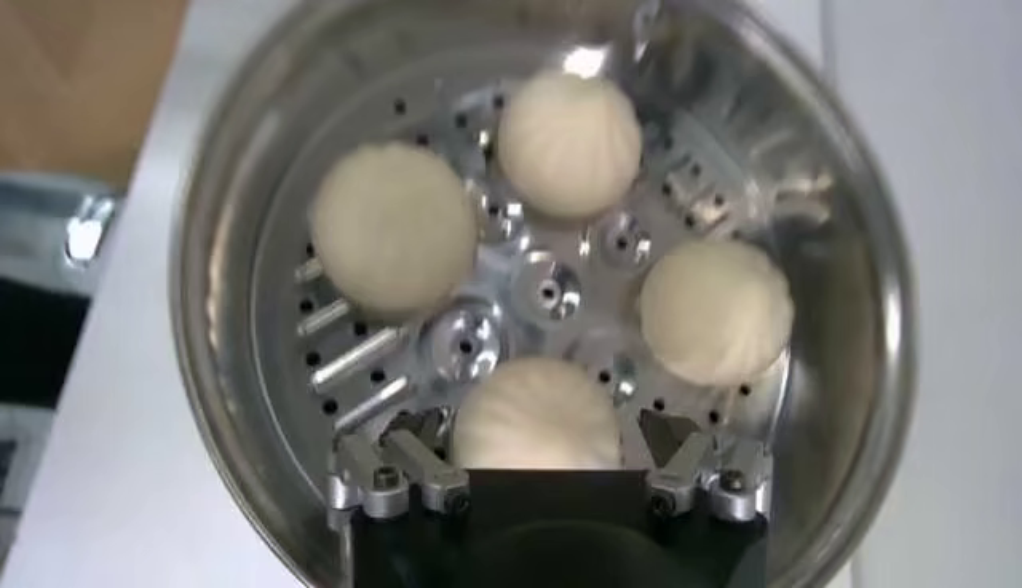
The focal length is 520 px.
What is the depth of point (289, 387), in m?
0.226
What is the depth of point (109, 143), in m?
1.095
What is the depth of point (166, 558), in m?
0.331
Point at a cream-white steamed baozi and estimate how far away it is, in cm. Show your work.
Location: (569, 138)
Edge pixels: (570, 74), (570, 218)
Apparent span = 218 - 74 = 144 px
Real span: about 6.9 cm
Distance = focal length * real span / apparent span = 520 * 6.9 / 144 = 24.9 cm
